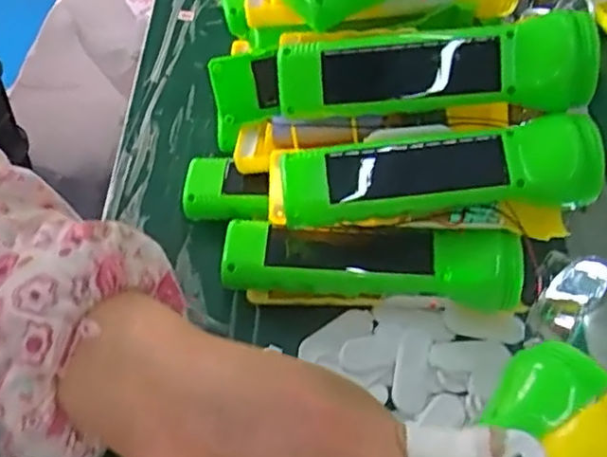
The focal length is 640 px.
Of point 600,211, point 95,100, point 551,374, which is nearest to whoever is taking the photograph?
point 551,374

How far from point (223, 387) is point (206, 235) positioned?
18.9cm

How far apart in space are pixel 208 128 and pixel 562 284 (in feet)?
0.798

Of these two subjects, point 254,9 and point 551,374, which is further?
point 254,9

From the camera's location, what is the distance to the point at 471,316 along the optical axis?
0.372m

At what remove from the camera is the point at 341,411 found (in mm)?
210

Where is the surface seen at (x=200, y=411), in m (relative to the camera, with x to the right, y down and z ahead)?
(-0.035, 0.061, 0.216)

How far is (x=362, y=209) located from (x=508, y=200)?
0.078 m

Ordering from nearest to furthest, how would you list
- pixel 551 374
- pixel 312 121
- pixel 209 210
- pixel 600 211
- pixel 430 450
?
pixel 430 450 → pixel 551 374 → pixel 312 121 → pixel 209 210 → pixel 600 211

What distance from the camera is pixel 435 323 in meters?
0.369

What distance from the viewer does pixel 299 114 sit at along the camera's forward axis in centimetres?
34.6

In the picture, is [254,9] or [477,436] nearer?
[477,436]

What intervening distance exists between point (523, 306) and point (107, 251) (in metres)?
0.230

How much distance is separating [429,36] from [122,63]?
1.781 ft

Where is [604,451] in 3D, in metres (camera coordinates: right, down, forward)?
(0.108, 0.080, 0.230)

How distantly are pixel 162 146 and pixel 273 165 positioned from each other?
0.367ft

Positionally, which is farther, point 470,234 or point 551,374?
point 470,234

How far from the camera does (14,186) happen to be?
12.23 inches

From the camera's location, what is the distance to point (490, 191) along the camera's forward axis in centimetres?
32.9

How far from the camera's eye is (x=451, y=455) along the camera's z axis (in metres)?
0.208

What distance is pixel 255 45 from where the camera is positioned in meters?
0.395

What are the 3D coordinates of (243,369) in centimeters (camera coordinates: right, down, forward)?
(-2.1, 4.9, 22.3)

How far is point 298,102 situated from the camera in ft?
1.126
